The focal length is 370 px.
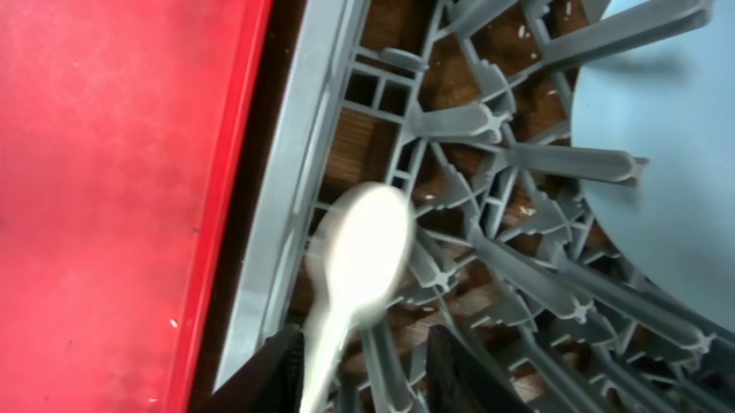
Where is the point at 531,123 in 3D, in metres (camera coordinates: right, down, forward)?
(0.094, -0.046, 0.208)

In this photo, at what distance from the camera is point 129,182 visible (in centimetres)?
19.7

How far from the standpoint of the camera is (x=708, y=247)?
0.133 m

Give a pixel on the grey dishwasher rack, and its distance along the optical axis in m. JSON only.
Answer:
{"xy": [287, 196], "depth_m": 0.107}

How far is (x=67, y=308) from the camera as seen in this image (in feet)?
0.677

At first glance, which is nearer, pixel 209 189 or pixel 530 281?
pixel 530 281

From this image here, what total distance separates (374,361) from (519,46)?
0.176 meters

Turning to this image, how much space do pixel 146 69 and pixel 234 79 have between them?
0.145 ft

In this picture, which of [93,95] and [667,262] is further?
[93,95]

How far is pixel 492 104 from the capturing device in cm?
18.6

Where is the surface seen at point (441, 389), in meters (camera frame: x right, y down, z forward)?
(0.016, 0.039, 0.078)

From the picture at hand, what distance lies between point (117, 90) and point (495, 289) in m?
0.237

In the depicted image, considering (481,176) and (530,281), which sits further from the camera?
(481,176)

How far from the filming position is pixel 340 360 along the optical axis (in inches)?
9.03

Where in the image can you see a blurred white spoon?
(358, 252)

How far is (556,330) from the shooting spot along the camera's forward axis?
0.733ft

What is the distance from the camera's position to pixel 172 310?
212mm

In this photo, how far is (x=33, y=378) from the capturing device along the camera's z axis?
212 mm

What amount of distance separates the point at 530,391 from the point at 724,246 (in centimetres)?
16.0
